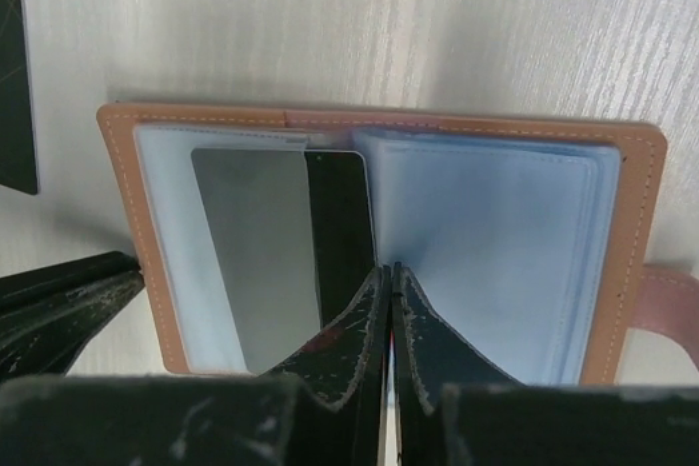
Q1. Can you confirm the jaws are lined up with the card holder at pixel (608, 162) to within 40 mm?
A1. No

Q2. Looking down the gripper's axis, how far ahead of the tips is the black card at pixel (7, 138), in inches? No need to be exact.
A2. ~2 in

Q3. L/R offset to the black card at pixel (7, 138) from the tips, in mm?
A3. 127 mm left

